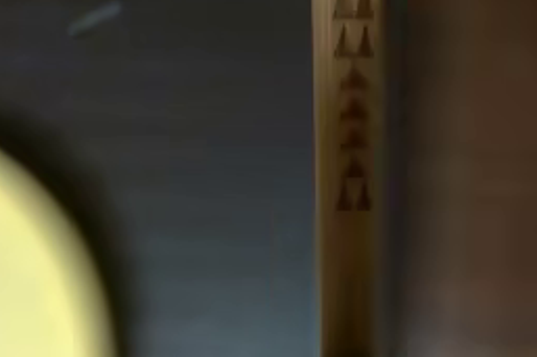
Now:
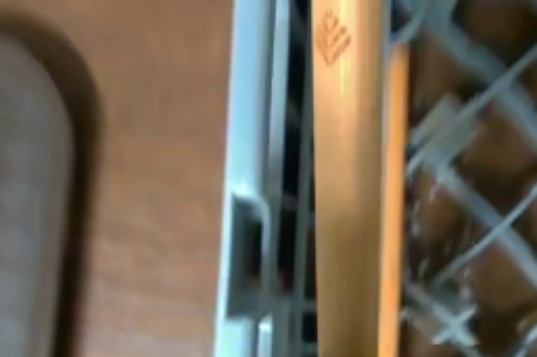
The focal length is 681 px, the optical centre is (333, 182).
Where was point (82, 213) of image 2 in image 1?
[421, 133]
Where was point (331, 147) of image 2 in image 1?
moved
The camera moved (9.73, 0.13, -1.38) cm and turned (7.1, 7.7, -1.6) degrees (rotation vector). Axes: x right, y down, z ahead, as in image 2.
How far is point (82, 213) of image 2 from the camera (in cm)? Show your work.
In image 1: (421, 133)
Lens distortion: small
Corrected for the turn = (421, 133) rotated by (-7.1, -7.7, 1.6) degrees = (329, 219)
Shift in x = 329 - 82 = 247 px
Pixels from centre = 329 - 333 = -4 px
Depth = (focal length × move right - pixels from centre × move ahead) / shift = (681 × 9.73 - (-4) × (-1.38)) / 247 = (6626.13 - 5.52) / 247 = 6620.61 / 247 = 26.8 cm
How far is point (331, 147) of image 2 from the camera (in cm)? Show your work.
In image 1: it moved, so can't triangulate
Depth by eye ≈ 8.5 cm
